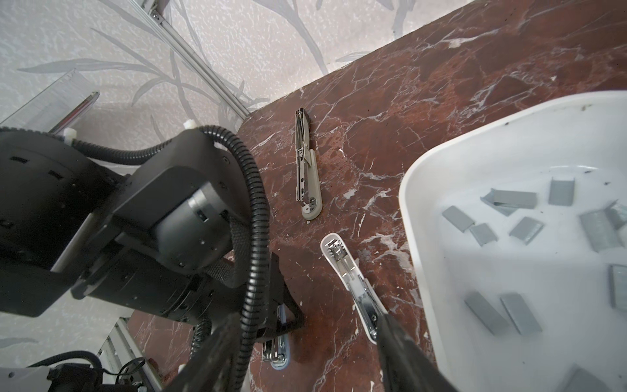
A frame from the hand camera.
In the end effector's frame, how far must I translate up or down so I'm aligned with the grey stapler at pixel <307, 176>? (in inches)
2.2 in down.
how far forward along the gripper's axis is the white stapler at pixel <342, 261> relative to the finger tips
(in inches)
Approx. 5.2 in.
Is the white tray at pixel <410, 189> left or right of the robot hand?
Right.
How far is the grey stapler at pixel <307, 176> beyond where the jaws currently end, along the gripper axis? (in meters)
Approx. 0.300 m.
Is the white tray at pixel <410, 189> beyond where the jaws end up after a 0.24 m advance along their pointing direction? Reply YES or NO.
NO.
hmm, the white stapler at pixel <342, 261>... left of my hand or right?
Right.
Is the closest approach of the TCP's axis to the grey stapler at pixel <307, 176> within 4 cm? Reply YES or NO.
NO.
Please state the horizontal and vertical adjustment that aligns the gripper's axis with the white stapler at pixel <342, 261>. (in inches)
1.7 in right, then 3.4 in down.
